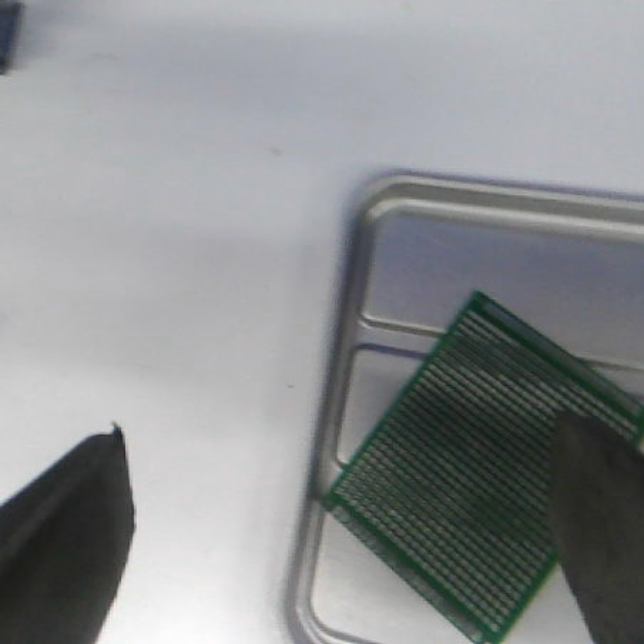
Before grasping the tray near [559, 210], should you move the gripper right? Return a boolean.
True
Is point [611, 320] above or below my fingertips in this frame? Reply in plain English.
In the frame, point [611, 320] is above the fingertips.
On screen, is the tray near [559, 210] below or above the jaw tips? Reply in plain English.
The tray near [559, 210] appears above the jaw tips in the frame.
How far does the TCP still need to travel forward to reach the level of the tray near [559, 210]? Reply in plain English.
Along the tool axis, the tray near [559, 210] sits beyond the tool tip by 0.113 m.
